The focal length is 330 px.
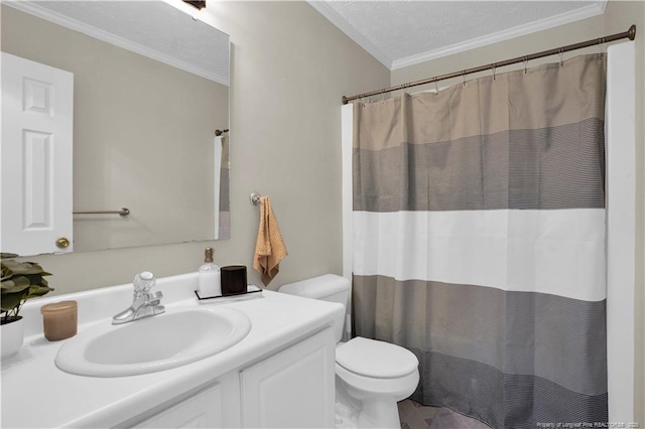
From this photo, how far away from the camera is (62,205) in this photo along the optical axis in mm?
999

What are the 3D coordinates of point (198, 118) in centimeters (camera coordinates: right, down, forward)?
(-51, -39, 135)

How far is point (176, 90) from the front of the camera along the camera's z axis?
129cm

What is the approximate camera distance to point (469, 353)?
1780mm

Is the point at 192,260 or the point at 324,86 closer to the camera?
the point at 192,260

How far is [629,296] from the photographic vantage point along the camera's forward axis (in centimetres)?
138

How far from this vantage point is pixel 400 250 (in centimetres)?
195

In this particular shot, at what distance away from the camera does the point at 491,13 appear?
6.94 ft

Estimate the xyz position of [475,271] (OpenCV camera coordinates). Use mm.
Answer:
(810, 302, 1769)

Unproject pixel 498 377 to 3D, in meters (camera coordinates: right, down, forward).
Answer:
(0.89, 0.83, 1.70)

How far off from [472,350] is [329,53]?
1.91 meters

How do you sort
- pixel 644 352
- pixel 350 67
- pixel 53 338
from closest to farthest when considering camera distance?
pixel 53 338, pixel 644 352, pixel 350 67

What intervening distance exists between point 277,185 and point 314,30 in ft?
3.27

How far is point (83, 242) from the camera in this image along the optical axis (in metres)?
1.04

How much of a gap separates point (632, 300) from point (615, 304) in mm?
60

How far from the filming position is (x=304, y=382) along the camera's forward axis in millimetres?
1021

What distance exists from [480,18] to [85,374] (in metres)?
2.65

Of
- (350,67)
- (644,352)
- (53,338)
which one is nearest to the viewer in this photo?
(53,338)

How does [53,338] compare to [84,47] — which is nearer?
[53,338]

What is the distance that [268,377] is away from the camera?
2.96 feet

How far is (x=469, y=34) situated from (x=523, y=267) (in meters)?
1.70

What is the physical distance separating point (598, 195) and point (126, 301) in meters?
1.92

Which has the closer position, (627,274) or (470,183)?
(627,274)
